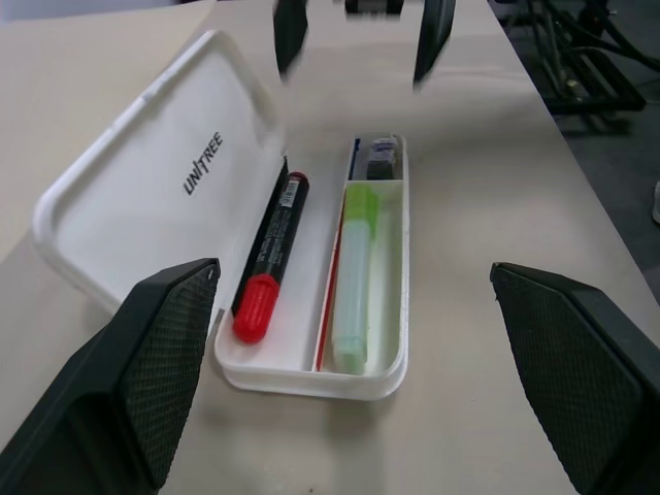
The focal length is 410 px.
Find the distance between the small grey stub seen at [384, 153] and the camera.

~27.7 cm

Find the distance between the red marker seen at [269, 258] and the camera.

~21.9 cm

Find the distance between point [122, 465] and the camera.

~6.2 cm

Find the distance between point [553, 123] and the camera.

~30.8 cm

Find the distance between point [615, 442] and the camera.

~6.1 cm

